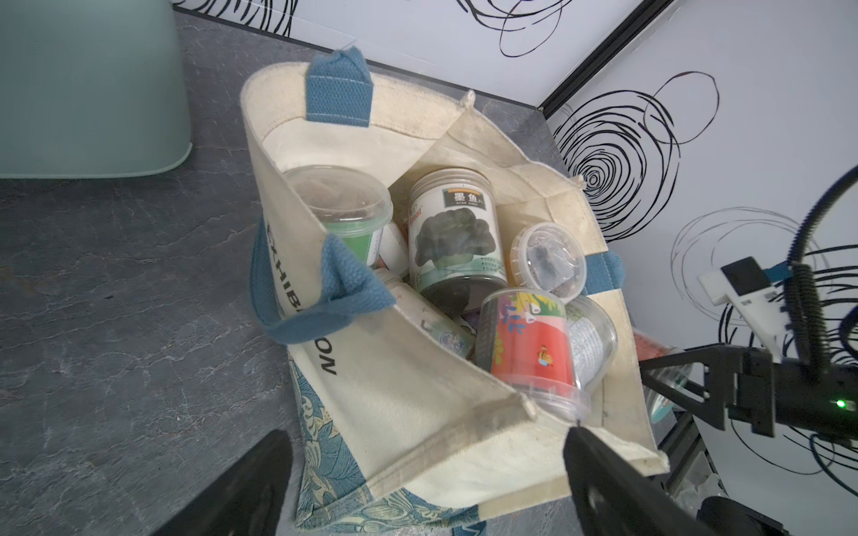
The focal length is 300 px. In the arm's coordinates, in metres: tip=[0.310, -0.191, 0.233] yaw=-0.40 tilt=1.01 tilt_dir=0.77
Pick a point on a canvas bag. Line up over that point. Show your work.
Canvas bag: at (430, 447)
Where the gripper would land: (309, 429)
Error right in the picture ≈ 0.042 m
Error up in the picture ≈ -0.007 m
Picture right, in the arm's axes = (cos(yaw), sin(yaw)) = (cos(-0.40), sin(-0.40)) = (0.921, -0.389)
Picture up, in the arm's axes = (-sin(yaw), cos(yaw)) = (0.389, 0.921)
Move = error right × picture right + error up × picture up = 0.042 × (0.921, -0.389) + (-0.007) × (0.389, 0.921) = (0.036, -0.023) m
New position = tip + move = (0.310, -0.191) + (0.036, -0.023) = (0.346, -0.214) m
Distance to move = √(0.036² + (-0.023)²) = 0.043 m
Already lined up (within 0.02 m)? 0.043 ≥ 0.02, so no
